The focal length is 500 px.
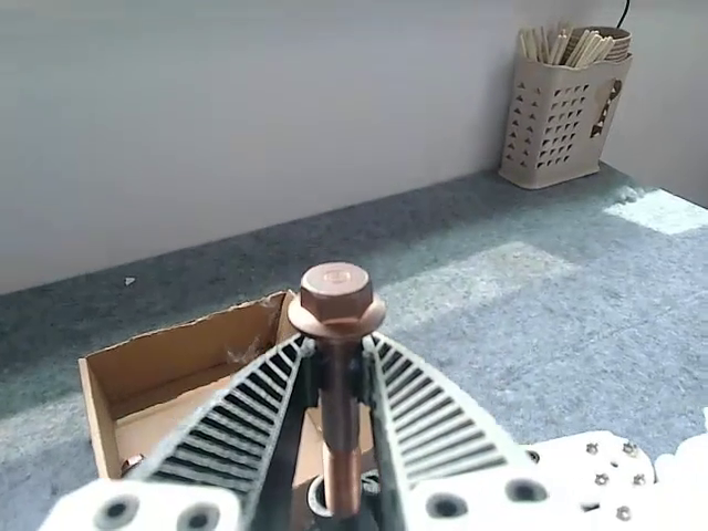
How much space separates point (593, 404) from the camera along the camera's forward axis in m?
0.368

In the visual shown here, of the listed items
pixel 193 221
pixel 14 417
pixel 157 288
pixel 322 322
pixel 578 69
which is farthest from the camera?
pixel 578 69

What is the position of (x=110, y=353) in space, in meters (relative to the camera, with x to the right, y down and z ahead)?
(-0.162, 0.059, 0.333)

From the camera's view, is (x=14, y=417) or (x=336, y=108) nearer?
(x=14, y=417)

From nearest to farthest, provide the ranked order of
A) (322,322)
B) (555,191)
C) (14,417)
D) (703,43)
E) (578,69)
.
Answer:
1. (322,322)
2. (14,417)
3. (578,69)
4. (555,191)
5. (703,43)

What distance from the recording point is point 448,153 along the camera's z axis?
25.65 inches

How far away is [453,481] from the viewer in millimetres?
78

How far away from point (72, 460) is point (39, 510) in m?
0.034

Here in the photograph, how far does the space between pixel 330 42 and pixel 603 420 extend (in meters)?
0.410

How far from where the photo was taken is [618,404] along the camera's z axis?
369 millimetres

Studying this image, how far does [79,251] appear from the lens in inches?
18.52

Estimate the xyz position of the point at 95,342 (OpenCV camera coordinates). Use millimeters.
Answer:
(-210, 63, 407)

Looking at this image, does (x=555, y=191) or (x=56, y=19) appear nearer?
(x=56, y=19)

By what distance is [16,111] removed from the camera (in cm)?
39.0

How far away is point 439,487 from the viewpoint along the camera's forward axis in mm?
77

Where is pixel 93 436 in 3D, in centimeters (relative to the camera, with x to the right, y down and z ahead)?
(-14.3, 9.4, 27.5)

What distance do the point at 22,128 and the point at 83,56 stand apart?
75 mm

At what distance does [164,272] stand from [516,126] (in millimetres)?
467

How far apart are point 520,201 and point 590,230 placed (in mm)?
91

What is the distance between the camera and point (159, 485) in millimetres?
79

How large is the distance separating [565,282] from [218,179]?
1.183 feet

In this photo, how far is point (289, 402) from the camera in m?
0.104
